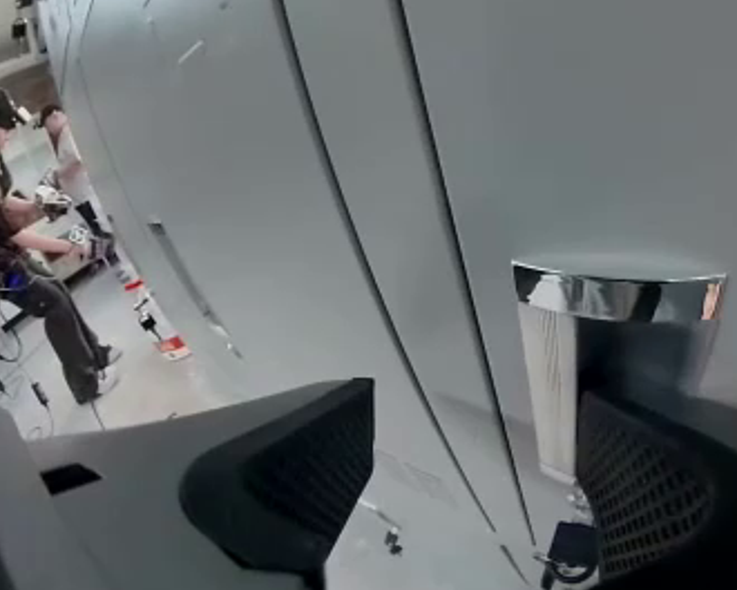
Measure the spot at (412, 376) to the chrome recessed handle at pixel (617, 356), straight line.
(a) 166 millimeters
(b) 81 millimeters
b
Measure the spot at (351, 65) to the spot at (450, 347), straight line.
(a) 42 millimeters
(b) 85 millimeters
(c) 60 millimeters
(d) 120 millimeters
b
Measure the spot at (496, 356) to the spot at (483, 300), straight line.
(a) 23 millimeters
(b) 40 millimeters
a
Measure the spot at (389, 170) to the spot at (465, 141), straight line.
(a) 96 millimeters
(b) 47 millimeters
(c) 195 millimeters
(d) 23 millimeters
d
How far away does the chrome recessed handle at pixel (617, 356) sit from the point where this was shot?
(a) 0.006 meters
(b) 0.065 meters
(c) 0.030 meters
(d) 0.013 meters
b
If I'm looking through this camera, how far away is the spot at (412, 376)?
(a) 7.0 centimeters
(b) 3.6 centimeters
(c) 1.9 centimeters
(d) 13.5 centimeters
d
